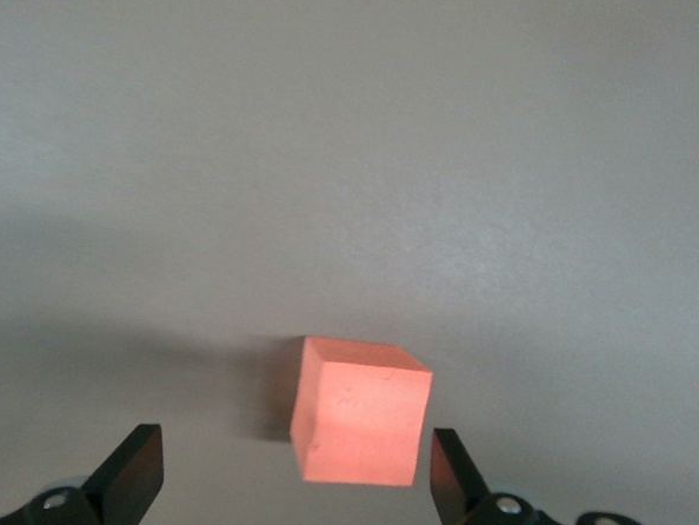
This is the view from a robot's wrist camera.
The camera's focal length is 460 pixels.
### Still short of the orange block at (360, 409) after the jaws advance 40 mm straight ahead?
yes

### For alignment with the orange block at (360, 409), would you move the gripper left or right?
right

